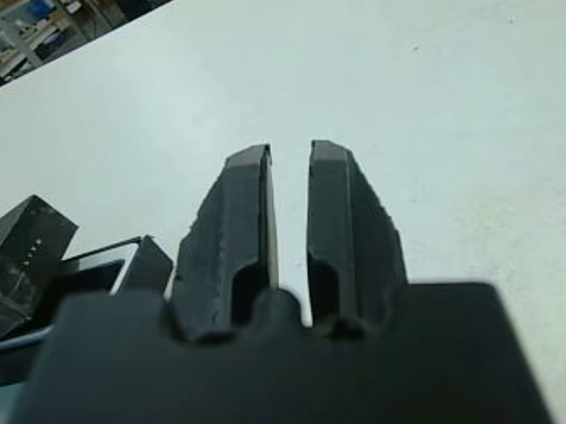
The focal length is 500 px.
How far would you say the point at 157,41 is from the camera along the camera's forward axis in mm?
564

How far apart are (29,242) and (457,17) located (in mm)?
249

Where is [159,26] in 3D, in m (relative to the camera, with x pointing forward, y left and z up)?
(0.610, 0.153, 0.231)

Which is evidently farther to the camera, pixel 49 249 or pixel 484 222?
pixel 49 249

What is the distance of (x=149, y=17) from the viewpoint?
67.3cm

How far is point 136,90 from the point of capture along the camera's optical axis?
470mm

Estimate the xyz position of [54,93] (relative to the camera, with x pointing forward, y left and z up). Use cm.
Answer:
(62.3, 28.5, 14.8)

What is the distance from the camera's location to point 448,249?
169 millimetres

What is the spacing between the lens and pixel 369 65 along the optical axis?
28.5cm

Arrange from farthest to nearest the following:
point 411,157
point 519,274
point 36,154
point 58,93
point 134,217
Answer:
point 58,93, point 36,154, point 134,217, point 411,157, point 519,274

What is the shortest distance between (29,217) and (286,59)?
0.656 feet

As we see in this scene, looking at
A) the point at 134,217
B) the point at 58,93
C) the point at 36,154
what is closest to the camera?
the point at 134,217

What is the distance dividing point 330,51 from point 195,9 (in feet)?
1.063

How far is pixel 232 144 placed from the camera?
297mm

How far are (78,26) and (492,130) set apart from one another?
417.7cm

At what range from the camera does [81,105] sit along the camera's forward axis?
52.3 cm

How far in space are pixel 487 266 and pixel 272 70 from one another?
9.30 inches

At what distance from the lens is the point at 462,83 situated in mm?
229

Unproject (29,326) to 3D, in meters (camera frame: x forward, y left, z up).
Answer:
(0.224, 0.110, -0.050)

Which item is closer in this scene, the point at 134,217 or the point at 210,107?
the point at 134,217

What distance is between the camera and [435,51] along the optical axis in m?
0.261

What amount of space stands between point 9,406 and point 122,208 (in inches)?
4.81

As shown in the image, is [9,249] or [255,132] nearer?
[9,249]
